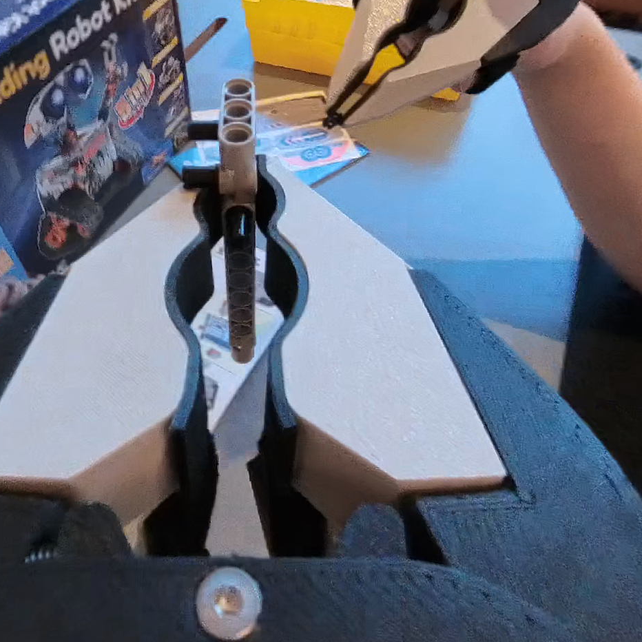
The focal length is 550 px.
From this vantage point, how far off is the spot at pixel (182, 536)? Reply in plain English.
Roughly 38.9 centimetres from the viewpoint.
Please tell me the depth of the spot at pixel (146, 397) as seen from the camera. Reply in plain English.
It's 7.5 centimetres away.
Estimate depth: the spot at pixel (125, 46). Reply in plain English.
The depth is 41.9 centimetres.
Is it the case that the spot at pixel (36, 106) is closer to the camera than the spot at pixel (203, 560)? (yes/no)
No.
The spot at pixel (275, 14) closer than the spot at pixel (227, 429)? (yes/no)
No.
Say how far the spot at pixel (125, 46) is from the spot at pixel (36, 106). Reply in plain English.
Approximately 10.6 centimetres.
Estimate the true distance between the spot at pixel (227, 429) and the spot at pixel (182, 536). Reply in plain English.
Approximately 7.7 centimetres.
